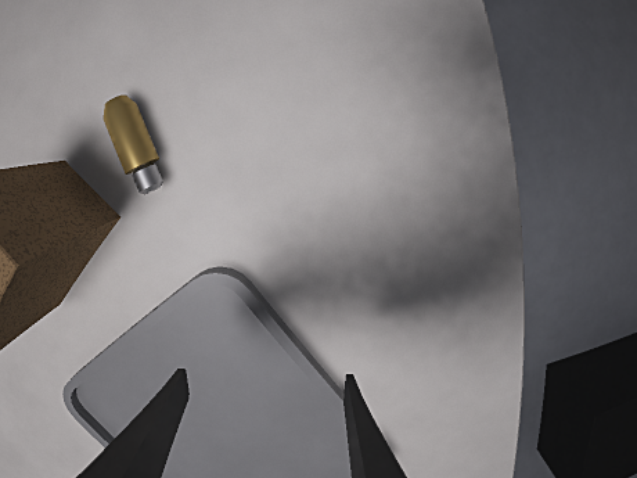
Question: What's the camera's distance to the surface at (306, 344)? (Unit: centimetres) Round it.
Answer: around 23 cm

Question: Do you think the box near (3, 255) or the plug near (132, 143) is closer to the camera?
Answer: the box

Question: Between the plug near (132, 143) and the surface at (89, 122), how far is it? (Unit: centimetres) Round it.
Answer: around 4 cm

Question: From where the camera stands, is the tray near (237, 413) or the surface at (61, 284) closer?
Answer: the surface at (61, 284)

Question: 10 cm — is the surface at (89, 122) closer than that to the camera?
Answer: no

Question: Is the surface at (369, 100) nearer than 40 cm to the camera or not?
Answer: yes

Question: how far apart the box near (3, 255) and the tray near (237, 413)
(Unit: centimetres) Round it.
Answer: around 17 cm

